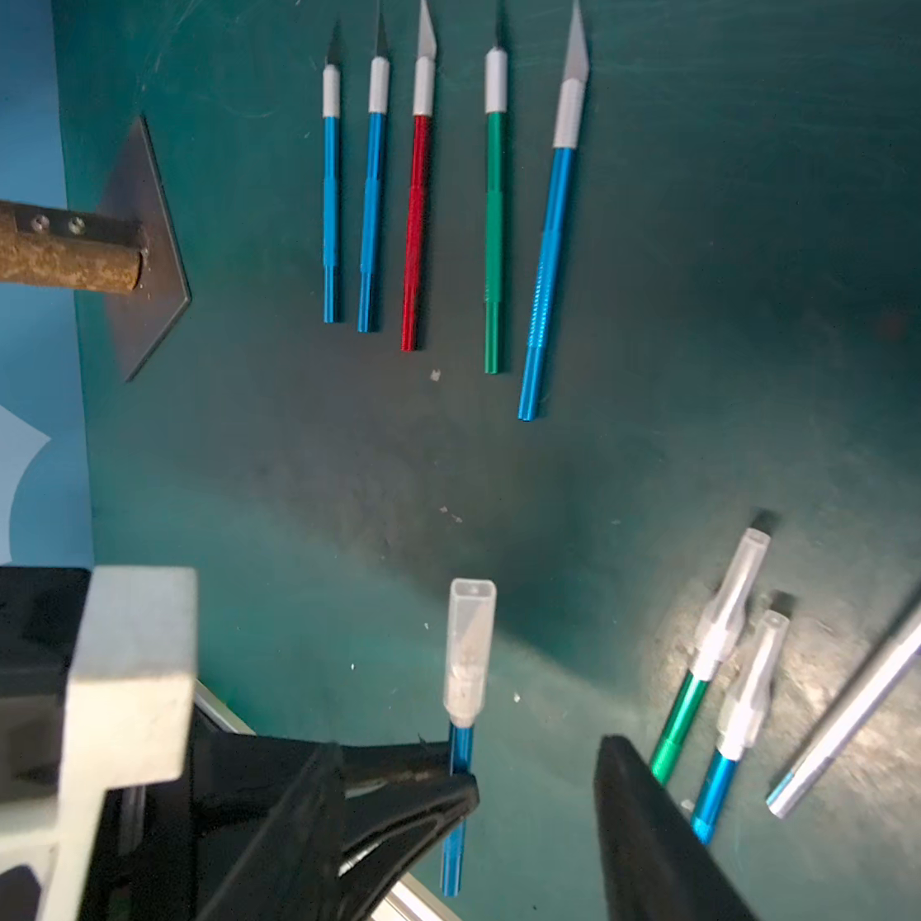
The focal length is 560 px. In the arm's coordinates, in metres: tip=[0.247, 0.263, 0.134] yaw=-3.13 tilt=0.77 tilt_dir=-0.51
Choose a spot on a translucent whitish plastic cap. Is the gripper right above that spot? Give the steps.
Translucent whitish plastic cap: at (472, 596)
Going straight down, the gripper lands at: (697, 593)
Gap right in the picture ≈ -0.032 m
Gap up in the picture ≈ 0.013 m
Picture right, in the arm's axes = (cos(yaw), sin(yaw)) = (cos(-3.13), sin(-3.13)) = (-1.000, -0.012)
Picture up, in the arm's axes = (-sin(yaw), cos(yaw)) = (0.012, -1.000)
Move = gap right × picture right + gap up × picture up = -0.032 × (-1.000, -0.012) + 0.013 × (0.012, -1.000) = (0.032, -0.013) m
New position = tip + move = (0.247, 0.263) + (0.032, -0.013) = (0.279, 0.250) m
Distance to move = √(0.032² + (-0.013)²) = 0.035 m
Lined up (within 0.02 m)? 0.035 ≥ 0.02, so no
